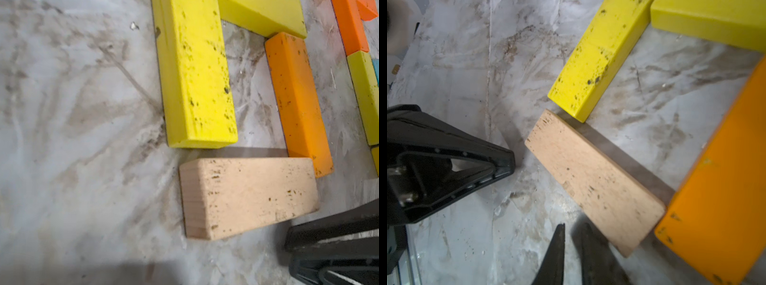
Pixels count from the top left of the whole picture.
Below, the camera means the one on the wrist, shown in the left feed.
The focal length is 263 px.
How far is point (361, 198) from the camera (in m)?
0.232
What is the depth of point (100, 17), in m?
0.100
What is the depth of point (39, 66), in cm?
8.3
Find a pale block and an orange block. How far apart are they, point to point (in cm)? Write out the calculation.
Pale block: at (248, 194), depth ≈ 11.3 cm
Orange block: at (298, 100), depth ≈ 16.2 cm
Gap across the image ≈ 6.4 cm
Depth gap = 16.2 - 11.3 = 4.9 cm
Straight-line distance = √(gap across the image² + depth gap²) = √(6.4² + 4.9²) = 8.1 cm
